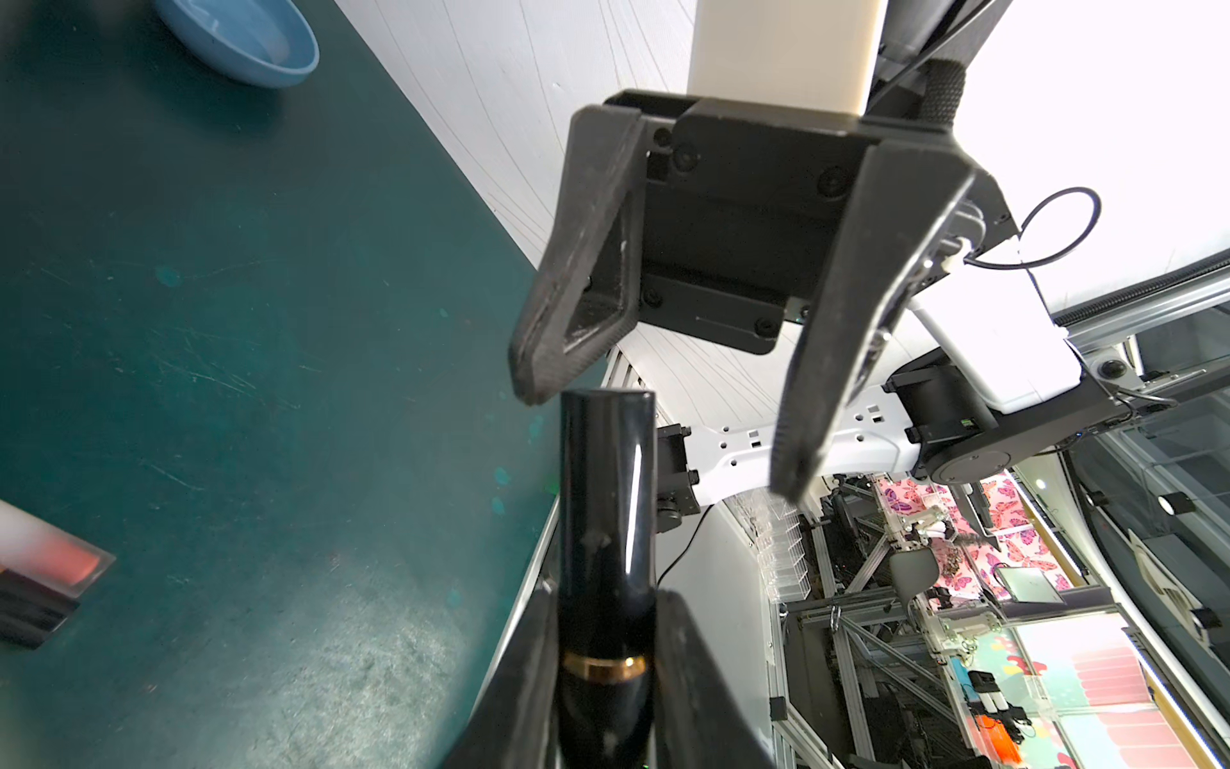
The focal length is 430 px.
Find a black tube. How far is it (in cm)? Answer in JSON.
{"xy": [608, 444], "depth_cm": 7.7}
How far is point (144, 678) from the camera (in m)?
0.203
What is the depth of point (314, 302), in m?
0.344
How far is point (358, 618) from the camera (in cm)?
28.3
